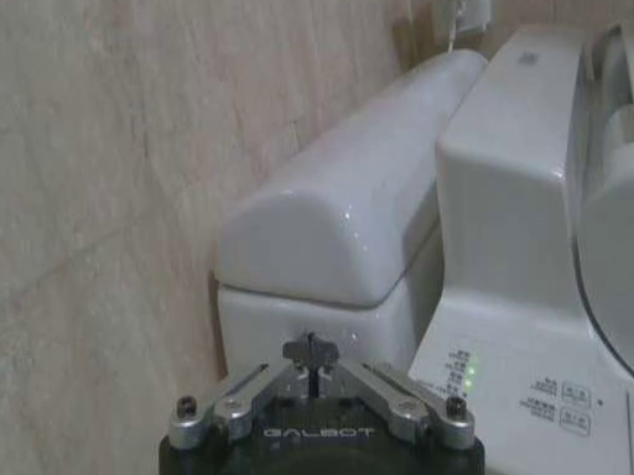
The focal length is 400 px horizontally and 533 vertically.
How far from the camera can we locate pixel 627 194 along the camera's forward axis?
0.655 ft

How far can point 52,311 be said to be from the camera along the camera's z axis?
8.72 inches

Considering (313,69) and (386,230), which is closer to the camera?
(386,230)

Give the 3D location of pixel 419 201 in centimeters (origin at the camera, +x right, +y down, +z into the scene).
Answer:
(7.5, -2.1, 30.7)

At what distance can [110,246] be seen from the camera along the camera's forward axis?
0.830 feet

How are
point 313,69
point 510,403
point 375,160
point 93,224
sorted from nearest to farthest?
point 510,403 → point 93,224 → point 375,160 → point 313,69

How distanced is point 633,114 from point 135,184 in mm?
317

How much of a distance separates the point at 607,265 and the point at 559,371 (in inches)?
1.90

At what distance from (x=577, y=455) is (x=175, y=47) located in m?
0.319

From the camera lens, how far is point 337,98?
1.709 ft

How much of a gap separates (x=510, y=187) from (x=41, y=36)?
0.918 feet

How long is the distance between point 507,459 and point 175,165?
0.835 feet

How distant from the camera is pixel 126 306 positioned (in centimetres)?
25.9

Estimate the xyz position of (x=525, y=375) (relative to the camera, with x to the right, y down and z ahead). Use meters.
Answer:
(0.107, 0.053, 0.213)

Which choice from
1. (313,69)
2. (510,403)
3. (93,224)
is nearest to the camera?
(510,403)

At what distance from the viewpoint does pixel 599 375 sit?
0.209 meters

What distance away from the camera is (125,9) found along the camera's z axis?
10.84 inches

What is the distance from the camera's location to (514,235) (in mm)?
230

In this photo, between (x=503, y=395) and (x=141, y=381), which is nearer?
(x=503, y=395)

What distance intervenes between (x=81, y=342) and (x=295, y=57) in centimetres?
31.7

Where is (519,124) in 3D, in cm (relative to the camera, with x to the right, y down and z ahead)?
(12.1, -5.1, 24.7)

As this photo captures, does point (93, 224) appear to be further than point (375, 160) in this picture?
No

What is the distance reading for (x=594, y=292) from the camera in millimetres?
223
